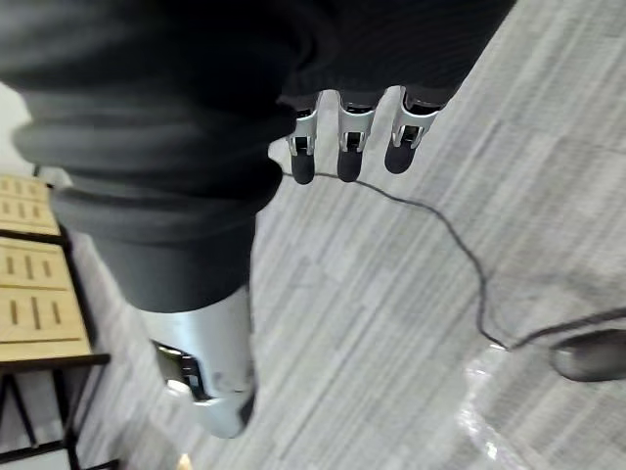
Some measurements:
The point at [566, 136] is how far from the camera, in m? Estimated at 0.553 meters.
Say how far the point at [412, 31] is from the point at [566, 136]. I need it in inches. Close to 27.7 inches.
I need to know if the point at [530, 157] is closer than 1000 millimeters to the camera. yes
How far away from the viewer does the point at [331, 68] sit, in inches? Roughly 2.5 inches from the viewpoint.
